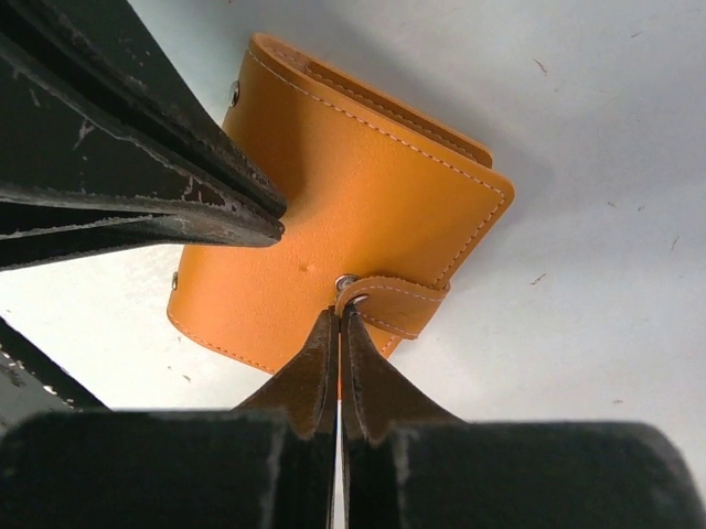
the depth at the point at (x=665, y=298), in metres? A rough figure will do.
0.16 m
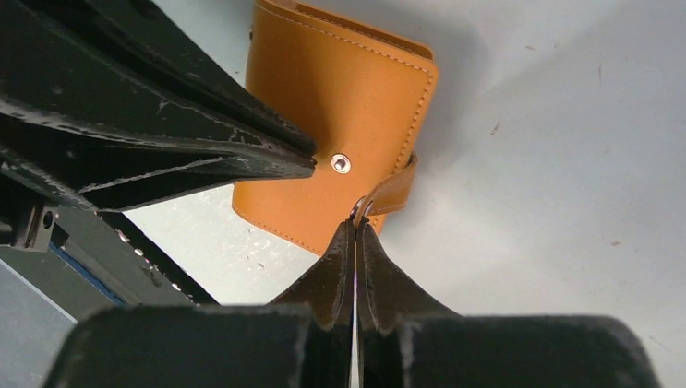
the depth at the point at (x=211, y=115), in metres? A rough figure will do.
0.12 m
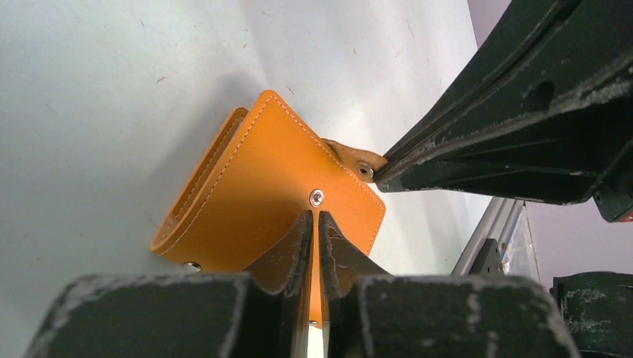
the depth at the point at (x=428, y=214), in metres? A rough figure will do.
0.29 m
